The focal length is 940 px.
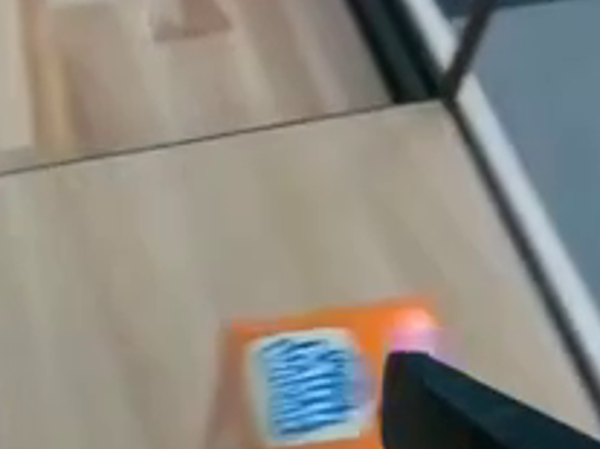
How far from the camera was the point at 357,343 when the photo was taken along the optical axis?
18.0 centimetres

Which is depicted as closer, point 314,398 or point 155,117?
point 314,398

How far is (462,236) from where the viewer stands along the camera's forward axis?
351 mm

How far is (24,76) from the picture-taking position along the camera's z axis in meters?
0.425

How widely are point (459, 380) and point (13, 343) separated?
0.767 ft

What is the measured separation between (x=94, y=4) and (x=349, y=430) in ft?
1.105

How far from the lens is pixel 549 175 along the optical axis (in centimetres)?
145.1

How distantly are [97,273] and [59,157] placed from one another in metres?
0.097

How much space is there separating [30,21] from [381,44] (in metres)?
0.165

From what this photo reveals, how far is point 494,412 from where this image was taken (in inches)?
3.63

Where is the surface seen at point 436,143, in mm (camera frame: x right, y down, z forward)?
(49, -30, 371)

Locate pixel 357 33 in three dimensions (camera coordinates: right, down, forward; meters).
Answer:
(0.025, -0.090, 0.461)

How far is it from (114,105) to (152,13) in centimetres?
6.1

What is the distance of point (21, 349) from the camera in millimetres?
305

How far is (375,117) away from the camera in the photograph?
1.228ft

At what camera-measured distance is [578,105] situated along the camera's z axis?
1.532m

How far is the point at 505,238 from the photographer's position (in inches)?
13.91

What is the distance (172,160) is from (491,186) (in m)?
0.123

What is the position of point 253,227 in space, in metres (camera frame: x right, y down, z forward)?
(-0.018, 0.001, 0.341)

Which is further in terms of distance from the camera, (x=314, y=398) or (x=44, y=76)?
(x=44, y=76)
